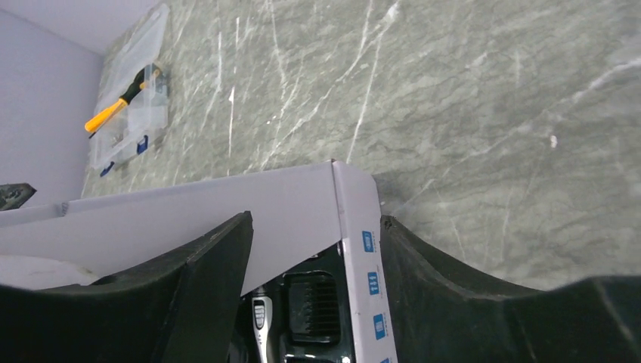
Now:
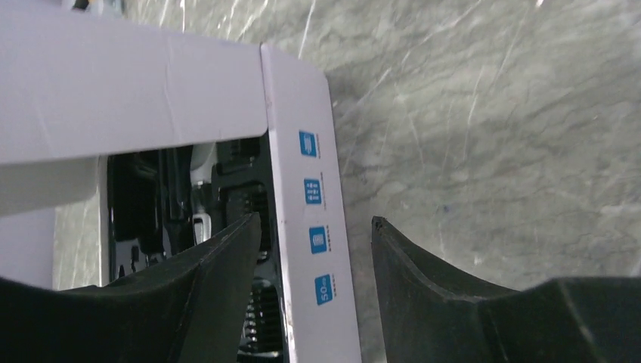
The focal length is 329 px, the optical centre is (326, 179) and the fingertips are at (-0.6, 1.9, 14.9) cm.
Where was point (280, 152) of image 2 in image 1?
[352, 252]
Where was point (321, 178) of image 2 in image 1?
[378, 270]
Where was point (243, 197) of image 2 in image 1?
[306, 284]
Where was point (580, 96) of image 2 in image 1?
[592, 219]
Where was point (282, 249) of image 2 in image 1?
[356, 338]
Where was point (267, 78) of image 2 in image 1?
[341, 190]
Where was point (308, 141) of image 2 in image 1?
[368, 239]
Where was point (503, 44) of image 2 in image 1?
[527, 172]
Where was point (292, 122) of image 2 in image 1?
[357, 224]
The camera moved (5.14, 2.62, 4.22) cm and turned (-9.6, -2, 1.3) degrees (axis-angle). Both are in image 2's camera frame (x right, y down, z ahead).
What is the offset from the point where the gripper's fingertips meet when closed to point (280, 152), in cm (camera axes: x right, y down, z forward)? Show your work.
Match in image 1: (352, 252)
Lens distortion: small
Corrected for the turn = (352, 252) rotated by (9.6, 2, -1.3) degrees = (364, 195)
Parallax in x = 364 − 280 = 84 px
Pixels from centre = 364 − 326 = 38 px
Depth = (focal length × move right − pixels from centre × move ahead) ÷ parallax = (329 × 5.14 − 38 × 4.22) ÷ 84 = (1691.06 − 160.36) ÷ 84 = 1530.7 ÷ 84 = 18.2 cm
Right of the camera = (x − centre x) × depth ÷ focal length = (280 − 326) × 18.2 ÷ 329 = -2.5 cm
Down from the camera = (y − centre y) × depth ÷ focal length = (152 − 179) × 18.2 ÷ 329 = -1.5 cm
Offset = (right, down, depth) − fingertips = (-2.5, -1.5, 18.2) − (-0.6, 1.9, 14.9) = (-1.9, -3.4, 3.3) cm
Between the fingers? no
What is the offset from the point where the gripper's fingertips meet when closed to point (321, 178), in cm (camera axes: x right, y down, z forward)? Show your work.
Match in image 1: (378, 270)
Lens distortion: small
Corrected for the turn = (378, 270) rotated by (9.6, 2, -1.3) degrees = (389, 212)
Parallax in x = 389 − 321 = 68 px
Pixels from centre = 389 − 326 = 63 px
Depth = (focal length × move right − pixels from centre × move ahead) ÷ parallax = (329 × 5.14 − 63 × 4.22) ÷ 68 = (1691.06 − 265.86) ÷ 68 = 1425.2 ÷ 68 = 21.0 cm
Right of the camera = (x − centre x) × depth ÷ focal length = (321 − 326) × 21.0 ÷ 329 = -0.3 cm
Down from the camera = (y − centre y) × depth ÷ focal length = (178 − 179) × 21.0 ÷ 329 = -0.1 cm
Offset = (right, down, depth) − fingertips = (-0.3, -0.1, 21.0) − (-0.6, 1.9, 14.9) = (0.3, -2.0, 6.1) cm
Between the fingers? no
